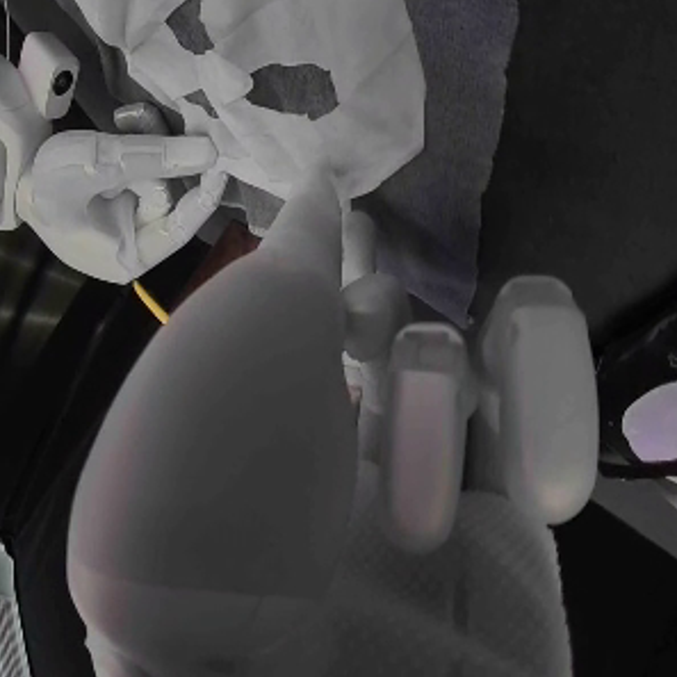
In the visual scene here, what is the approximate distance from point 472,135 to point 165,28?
0.488ft

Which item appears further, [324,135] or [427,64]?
[324,135]

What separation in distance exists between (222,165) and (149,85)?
2.86 inches

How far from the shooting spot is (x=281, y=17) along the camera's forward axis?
81 mm

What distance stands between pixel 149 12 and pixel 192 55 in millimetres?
31

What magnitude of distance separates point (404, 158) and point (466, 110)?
0.03 metres

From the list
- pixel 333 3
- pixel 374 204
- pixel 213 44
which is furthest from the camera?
pixel 374 204

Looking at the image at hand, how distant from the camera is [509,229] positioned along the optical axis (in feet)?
0.34

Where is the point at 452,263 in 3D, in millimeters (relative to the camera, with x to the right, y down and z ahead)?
(53, -27, 138)

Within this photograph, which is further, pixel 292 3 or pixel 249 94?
pixel 249 94

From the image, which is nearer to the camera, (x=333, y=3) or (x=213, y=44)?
(x=333, y=3)

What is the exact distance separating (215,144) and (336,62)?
0.12 meters

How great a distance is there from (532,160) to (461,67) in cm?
3.2

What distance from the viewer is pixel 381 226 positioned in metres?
0.15

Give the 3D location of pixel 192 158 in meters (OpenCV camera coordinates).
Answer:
(-0.091, -0.092, 0.168)

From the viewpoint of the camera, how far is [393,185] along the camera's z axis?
0.12 meters

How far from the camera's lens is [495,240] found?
113 millimetres

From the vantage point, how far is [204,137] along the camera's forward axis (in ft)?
0.55

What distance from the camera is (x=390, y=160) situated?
0.361 feet

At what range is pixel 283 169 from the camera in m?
0.15

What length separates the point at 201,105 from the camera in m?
0.15

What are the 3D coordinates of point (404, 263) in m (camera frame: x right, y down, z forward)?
(0.036, -0.032, 0.163)

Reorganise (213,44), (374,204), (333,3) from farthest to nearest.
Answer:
(374,204)
(213,44)
(333,3)
